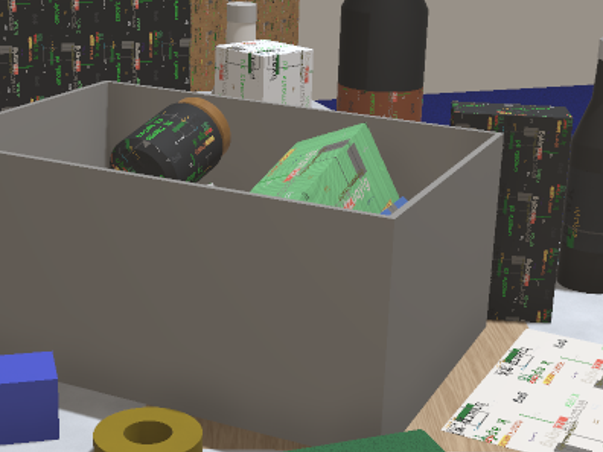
(1) Depth reading at the bottle seen at column 600, row 178? Roughly is fine.
Solution: 105 centimetres.
(2) How far into the scene is the cube seen at column 22, row 397, counting from the camera? Roughly is fine.
Solution: 78 centimetres.
(3) In the actual world, the cube seen at column 22, row 397 is how far from the jar seen at column 175, row 142? Roughly is fine.
Solution: 25 centimetres.
